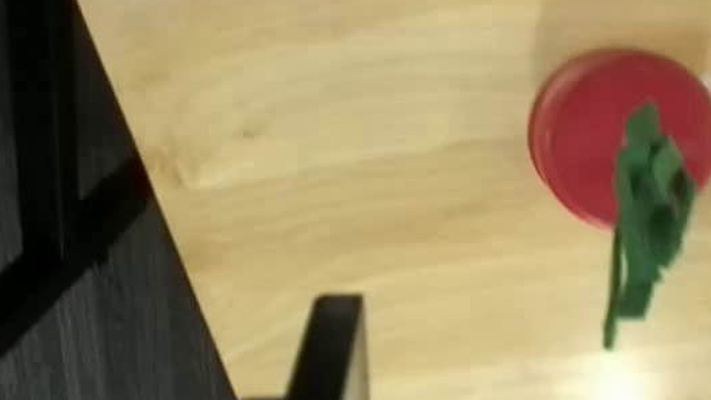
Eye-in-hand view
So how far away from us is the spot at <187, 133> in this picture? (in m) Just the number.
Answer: 0.355
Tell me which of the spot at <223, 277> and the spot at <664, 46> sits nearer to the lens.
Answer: spot at <664, 46>
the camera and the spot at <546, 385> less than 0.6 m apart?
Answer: yes
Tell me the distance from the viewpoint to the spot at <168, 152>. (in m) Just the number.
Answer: 0.359
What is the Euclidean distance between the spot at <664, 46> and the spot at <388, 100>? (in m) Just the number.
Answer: 0.090
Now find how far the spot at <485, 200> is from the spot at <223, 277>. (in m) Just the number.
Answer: 0.100
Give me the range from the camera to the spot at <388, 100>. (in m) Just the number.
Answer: 0.332
